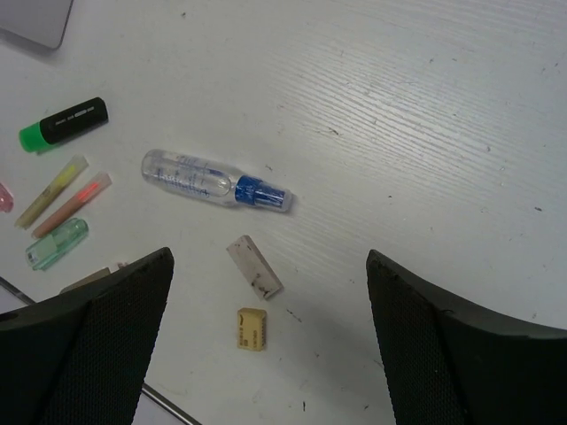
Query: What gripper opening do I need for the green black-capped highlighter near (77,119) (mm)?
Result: 27 millimeters
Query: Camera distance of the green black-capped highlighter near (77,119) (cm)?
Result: The camera is 34.0 centimeters from the green black-capped highlighter near (77,119).
